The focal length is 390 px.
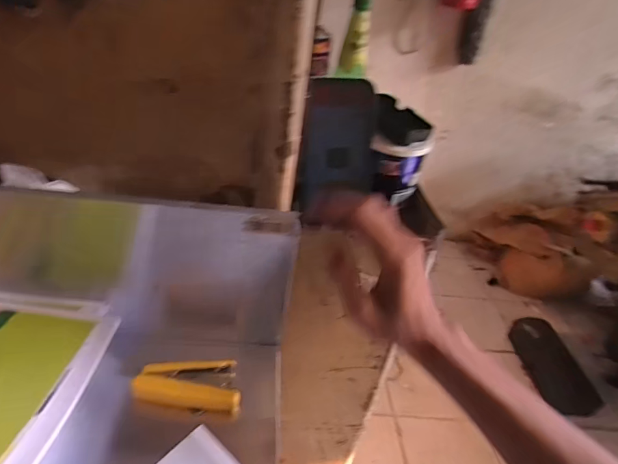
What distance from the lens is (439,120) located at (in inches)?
79.52

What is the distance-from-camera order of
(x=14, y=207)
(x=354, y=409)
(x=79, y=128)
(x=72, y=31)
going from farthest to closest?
(x=354, y=409) > (x=14, y=207) > (x=79, y=128) > (x=72, y=31)

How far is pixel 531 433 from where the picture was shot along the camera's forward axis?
0.301 metres

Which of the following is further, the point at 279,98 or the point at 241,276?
the point at 241,276

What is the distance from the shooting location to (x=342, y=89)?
45.2cm

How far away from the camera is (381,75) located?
1.862m

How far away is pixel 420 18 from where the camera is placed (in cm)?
166.1

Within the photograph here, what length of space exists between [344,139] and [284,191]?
11.4cm

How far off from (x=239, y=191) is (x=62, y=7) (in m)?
0.198

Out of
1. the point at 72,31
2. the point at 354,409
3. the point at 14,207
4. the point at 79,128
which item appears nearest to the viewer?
the point at 72,31

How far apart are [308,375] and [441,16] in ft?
5.262

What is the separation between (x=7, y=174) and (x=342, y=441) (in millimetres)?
648

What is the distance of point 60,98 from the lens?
316 millimetres

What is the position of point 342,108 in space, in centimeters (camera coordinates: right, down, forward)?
(3.6, -14.0, 45.2)

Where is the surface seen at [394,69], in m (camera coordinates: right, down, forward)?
(0.381, -0.740, 1.840)

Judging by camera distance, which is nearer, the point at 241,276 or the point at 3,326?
the point at 3,326

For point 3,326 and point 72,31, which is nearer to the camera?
point 72,31

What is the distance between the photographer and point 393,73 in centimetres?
185.4

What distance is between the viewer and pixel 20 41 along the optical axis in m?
0.288

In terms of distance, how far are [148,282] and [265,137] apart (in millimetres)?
235

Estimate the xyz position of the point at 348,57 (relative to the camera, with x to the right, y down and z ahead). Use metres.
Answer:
(0.066, -0.298, 0.683)

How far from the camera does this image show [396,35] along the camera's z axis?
1724 millimetres

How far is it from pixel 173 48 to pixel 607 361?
1.956 m
